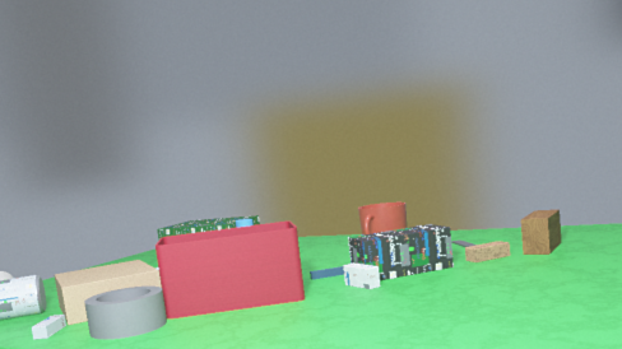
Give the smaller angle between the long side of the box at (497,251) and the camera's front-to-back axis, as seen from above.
67°
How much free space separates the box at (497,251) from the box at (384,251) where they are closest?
4.2 centimetres
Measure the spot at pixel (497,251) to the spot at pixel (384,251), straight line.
21.3 centimetres
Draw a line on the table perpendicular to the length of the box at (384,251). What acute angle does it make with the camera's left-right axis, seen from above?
71°
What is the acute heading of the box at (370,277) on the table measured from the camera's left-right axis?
56°
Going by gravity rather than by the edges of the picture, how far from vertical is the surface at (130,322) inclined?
0°
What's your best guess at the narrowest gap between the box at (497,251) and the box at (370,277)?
19.9 centimetres
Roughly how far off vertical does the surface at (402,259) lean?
0°
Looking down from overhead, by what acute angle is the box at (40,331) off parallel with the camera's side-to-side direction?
88°
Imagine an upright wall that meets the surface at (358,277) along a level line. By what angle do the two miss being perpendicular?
90°
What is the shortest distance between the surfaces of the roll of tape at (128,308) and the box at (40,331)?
5.9 centimetres
